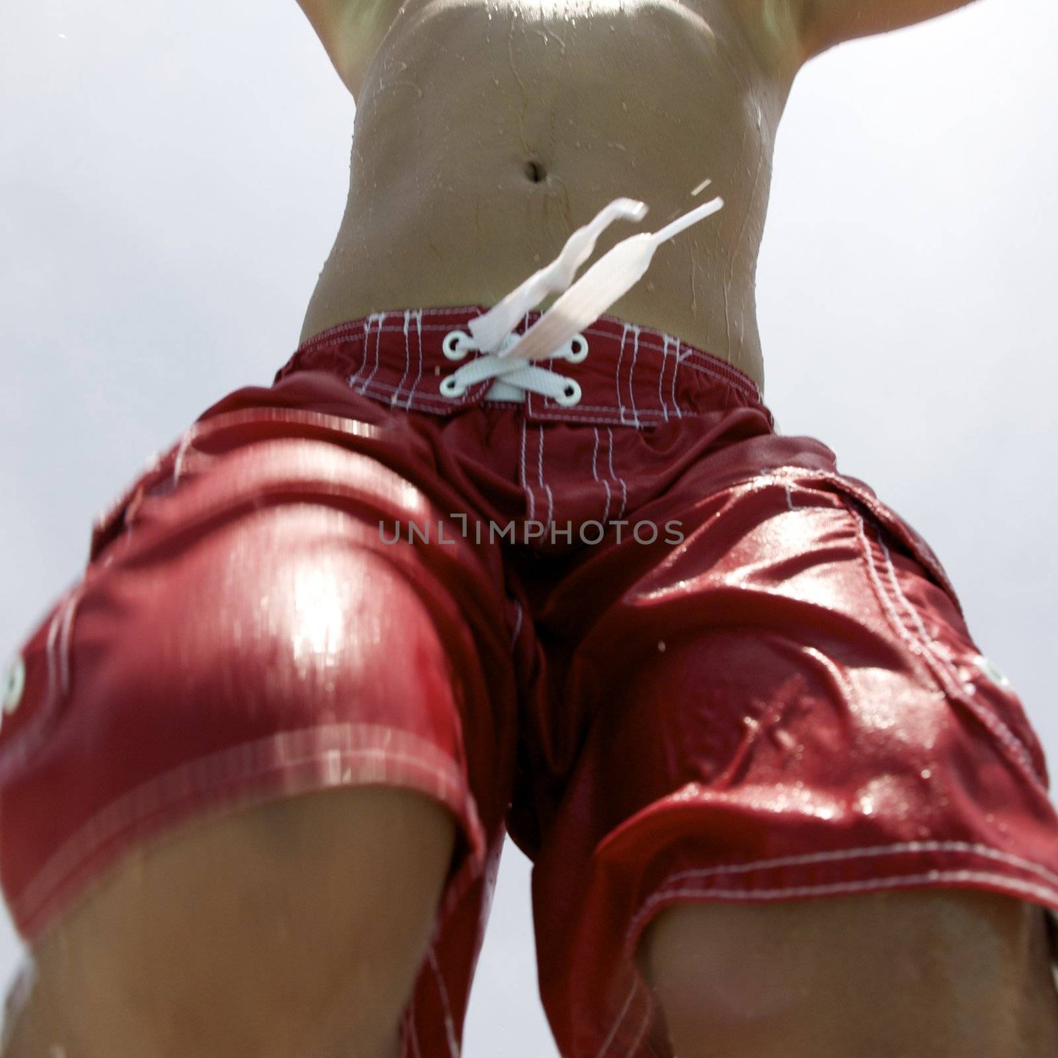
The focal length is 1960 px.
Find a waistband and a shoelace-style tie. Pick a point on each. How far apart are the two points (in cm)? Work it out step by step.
Waistband: pixel (601, 377), depth ~ 124.9 cm
Shoelace-style tie: pixel (562, 312), depth ~ 118.0 cm
Gap across the image ~ 4.2 cm
Depth gap = 124.9 - 118.0 = 6.9 cm
Total distance = sqrt(gap across the image**2 + depth gap**2) = sqrt(4.2**2 + 6.9**2) = 8.1 cm
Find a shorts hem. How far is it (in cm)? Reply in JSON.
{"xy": [246, 791], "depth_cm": 87.8}
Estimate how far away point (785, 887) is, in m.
0.931
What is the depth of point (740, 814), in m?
0.953
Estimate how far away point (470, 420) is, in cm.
120.3
